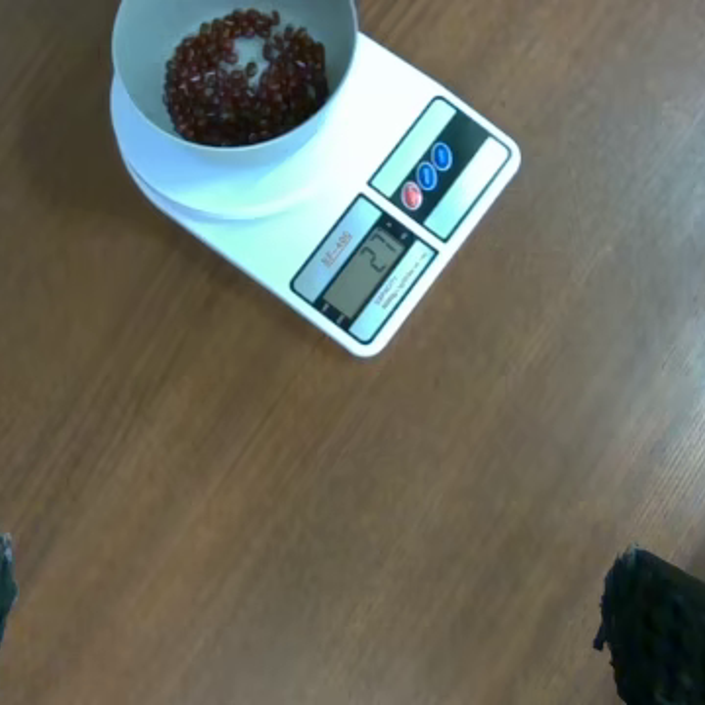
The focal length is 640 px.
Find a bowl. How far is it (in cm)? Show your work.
Location: (136, 38)
Opposite edges: (122, 83), (343, 83)
Apparent span = 343 − 122 = 221 px
Real span ≈ 11.4 cm
Depth = focal length × real span ÷ apparent span = 640 × 11.4 ÷ 221 = 33.0 cm
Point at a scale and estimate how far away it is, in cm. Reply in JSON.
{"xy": [341, 224], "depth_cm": 35.5}
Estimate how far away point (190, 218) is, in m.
0.358
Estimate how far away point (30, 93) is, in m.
0.405
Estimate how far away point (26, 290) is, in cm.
38.4
